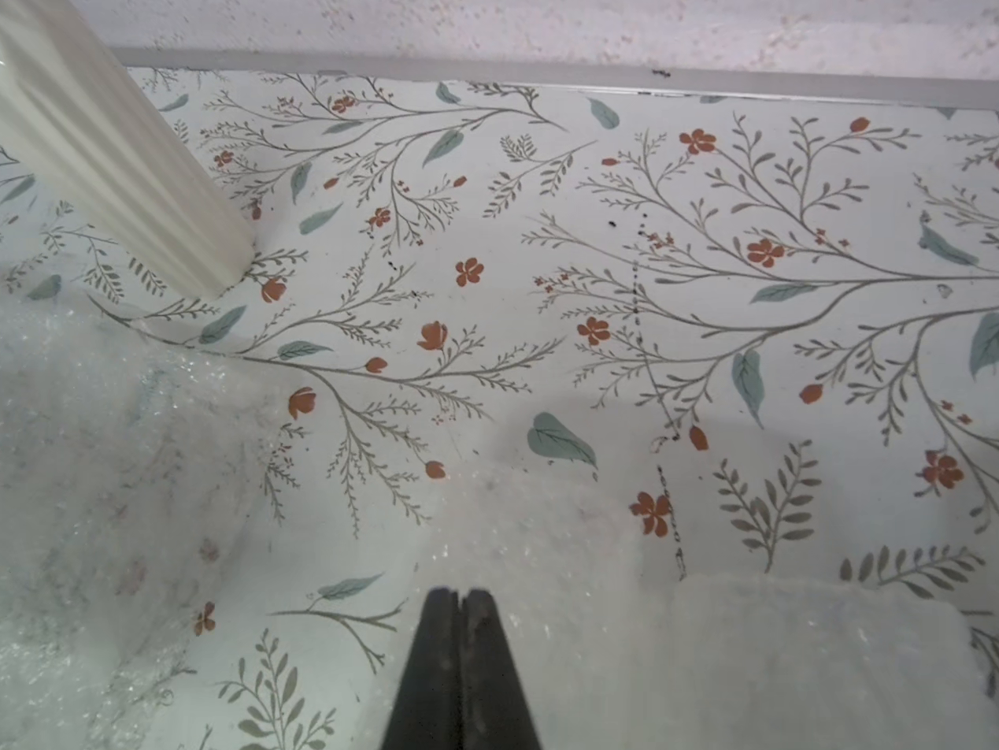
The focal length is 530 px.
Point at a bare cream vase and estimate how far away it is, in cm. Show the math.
Position in the image: (38, 98)
Endpoints: (1, 147), (102, 43)
Size in pixels = √((102 - 1)² + (147 - 43)²) = 145 px
Real size ≈ 5.8 cm
Distance = focal length · real size / size in pixels = 530 · 5.8 / 145 = 21.2 cm
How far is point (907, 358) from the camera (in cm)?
22.3
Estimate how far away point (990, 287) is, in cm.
23.0
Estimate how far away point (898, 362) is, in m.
0.22
